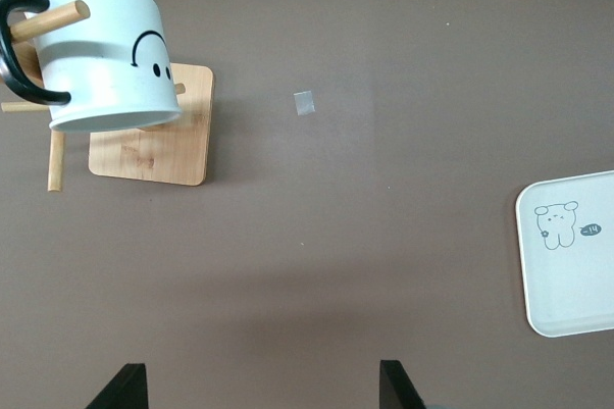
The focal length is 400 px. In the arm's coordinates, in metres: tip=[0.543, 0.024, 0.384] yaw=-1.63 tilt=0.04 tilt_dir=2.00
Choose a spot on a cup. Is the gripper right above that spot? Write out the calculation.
Cup: pixel (104, 54)
Spot straight below the gripper: (294, 236)
Gap right in the image ≈ -0.113 m
Gap up in the image ≈ 0.163 m
Image right, in the arm's axes = (cos(yaw), sin(yaw)) = (cos(-1.63), sin(-1.63)) = (-0.059, -0.998)
Image up, in the arm's axes = (-sin(yaw), cos(yaw)) = (0.998, -0.059)
Move = gap right × image right + gap up × image up = -0.113 × (-0.059, -0.998) + 0.163 × (0.998, -0.059) = (0.169, 0.103) m
New position = tip + move = (0.543, 0.024) + (0.169, 0.103) = (0.712, 0.127) m
Distance to move = √(0.169² + 0.103²) = 0.198 m
Lined up (within 0.02 m)? 0.198 ≥ 0.02, so no
